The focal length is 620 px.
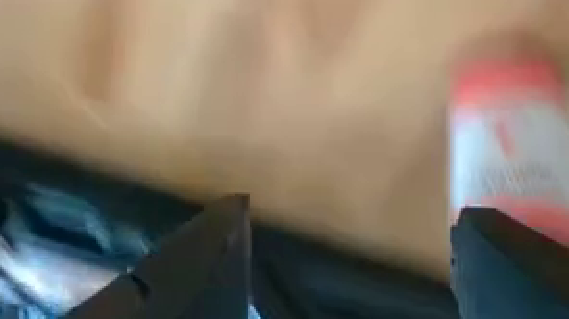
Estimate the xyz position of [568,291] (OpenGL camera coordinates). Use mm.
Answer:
(33, -15, -73)

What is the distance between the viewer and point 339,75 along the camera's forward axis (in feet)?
0.71

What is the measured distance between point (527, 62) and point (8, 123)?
21.2 cm

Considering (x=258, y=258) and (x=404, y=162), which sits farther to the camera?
(x=258, y=258)

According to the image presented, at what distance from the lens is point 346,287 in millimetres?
305

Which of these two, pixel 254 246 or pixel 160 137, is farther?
pixel 254 246

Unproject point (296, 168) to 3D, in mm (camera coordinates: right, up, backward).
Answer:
(5, -3, -264)

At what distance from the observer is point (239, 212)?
9.8cm

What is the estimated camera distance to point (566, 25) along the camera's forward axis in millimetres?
183

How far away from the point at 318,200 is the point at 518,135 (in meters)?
0.12

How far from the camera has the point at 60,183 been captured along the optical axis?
0.28 m

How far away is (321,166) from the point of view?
0.852 ft

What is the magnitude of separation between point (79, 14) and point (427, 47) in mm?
119

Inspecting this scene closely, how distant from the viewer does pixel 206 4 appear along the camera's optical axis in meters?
0.20

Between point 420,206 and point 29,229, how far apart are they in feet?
0.58

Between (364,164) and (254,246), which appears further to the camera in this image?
(254,246)

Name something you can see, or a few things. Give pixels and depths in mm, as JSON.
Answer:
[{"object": "pink bottle", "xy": [512, 158], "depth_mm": 177}]

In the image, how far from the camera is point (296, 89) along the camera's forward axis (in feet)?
0.74
